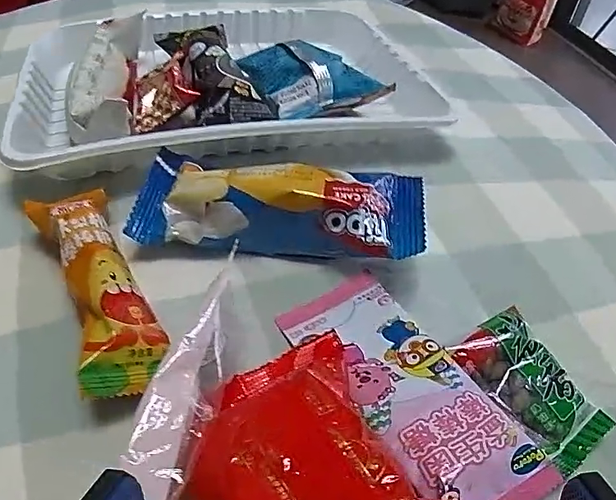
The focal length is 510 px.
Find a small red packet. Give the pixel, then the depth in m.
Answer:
(162, 98), 0.299 m

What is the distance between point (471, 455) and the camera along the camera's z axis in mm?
151

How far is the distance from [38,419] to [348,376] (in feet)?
0.40

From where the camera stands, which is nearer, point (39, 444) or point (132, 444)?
point (132, 444)

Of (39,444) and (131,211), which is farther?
(131,211)

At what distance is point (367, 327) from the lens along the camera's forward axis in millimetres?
207

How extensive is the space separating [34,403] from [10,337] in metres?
0.04

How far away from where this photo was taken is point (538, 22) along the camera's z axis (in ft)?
6.69

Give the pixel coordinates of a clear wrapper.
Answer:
[182,398]

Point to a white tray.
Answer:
(236, 140)

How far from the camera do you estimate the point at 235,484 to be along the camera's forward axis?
13.1cm

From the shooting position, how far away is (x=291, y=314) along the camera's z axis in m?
0.22

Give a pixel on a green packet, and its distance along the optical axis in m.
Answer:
(531, 390), 0.189 m

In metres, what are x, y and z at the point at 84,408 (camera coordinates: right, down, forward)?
(-0.087, 0.057, 0.175)

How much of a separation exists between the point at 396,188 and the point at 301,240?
0.05 metres

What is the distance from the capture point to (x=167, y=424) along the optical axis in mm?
142

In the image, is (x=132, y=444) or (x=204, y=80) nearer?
(x=132, y=444)

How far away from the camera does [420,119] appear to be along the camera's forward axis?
0.30 meters

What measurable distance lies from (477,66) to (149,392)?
0.45 metres

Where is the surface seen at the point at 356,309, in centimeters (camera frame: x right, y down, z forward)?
(2.1, 2.5, 21.7)

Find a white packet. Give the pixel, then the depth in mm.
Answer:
[96,82], 279 mm

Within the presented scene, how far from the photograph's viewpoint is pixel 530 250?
0.905 ft

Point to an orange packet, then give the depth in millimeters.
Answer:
(104, 300), 189 millimeters
